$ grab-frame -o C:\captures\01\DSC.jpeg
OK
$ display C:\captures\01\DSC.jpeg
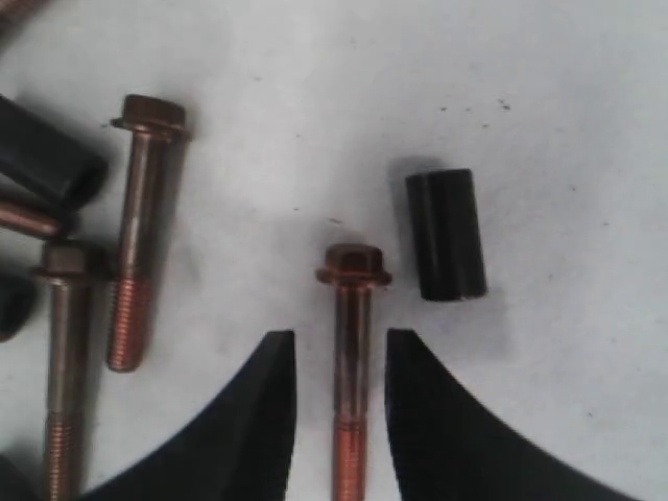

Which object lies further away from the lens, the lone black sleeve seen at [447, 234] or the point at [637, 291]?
the point at [637, 291]
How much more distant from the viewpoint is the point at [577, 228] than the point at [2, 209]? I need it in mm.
22 millimeters
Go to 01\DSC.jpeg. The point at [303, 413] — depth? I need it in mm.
151 millimeters
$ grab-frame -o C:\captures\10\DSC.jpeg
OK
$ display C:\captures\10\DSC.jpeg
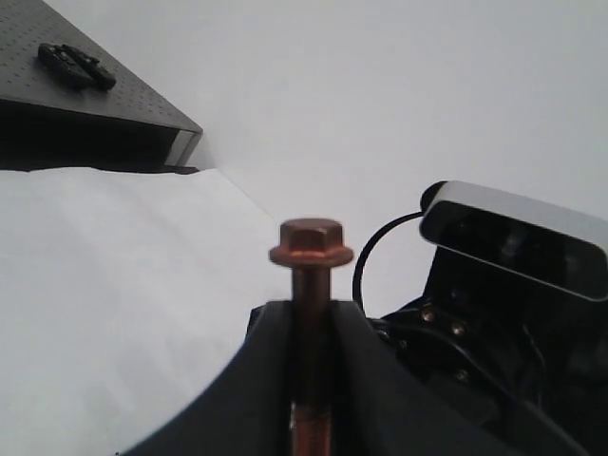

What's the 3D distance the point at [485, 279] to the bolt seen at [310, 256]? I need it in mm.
116 millimeters
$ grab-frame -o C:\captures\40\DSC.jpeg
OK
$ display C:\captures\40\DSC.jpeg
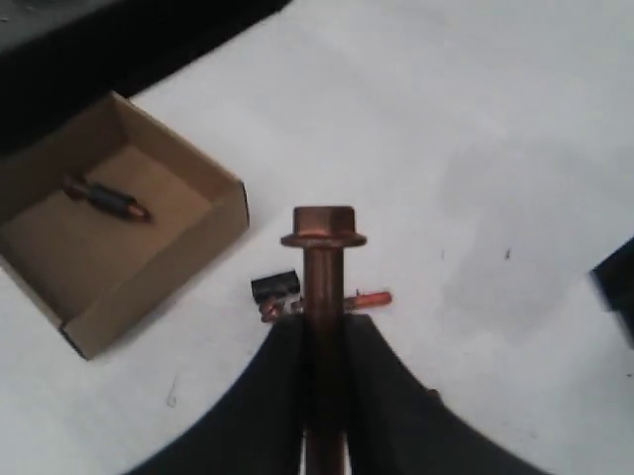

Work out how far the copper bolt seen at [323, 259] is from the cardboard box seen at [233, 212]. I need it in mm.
218 millimeters
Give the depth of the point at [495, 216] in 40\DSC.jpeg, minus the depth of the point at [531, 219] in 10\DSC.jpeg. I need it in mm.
174 millimeters
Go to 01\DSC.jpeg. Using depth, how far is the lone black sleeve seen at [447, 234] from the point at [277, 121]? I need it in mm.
58 millimeters
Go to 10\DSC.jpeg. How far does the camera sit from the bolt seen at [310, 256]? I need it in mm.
106 millimeters
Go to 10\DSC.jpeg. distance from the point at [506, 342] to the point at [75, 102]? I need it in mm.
594 millimeters
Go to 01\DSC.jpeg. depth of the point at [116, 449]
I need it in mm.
148 millimeters
